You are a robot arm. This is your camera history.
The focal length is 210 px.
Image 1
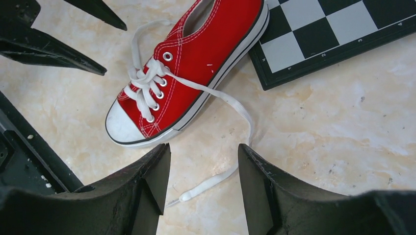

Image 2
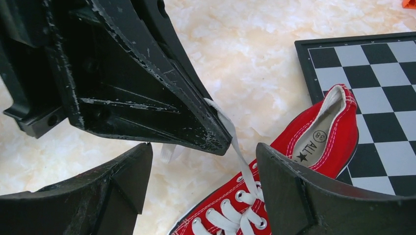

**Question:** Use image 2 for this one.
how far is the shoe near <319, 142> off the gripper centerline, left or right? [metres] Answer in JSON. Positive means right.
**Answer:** {"right_m": 0.105}

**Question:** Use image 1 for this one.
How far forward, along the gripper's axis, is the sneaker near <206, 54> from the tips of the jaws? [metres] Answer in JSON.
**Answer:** {"value_m": 0.107}

